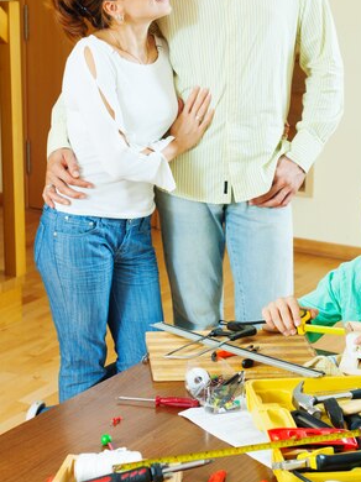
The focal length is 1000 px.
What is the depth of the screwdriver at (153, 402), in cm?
157.6
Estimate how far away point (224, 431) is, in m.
1.501
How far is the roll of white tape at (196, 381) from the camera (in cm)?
161.2
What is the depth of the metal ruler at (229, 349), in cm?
173.5
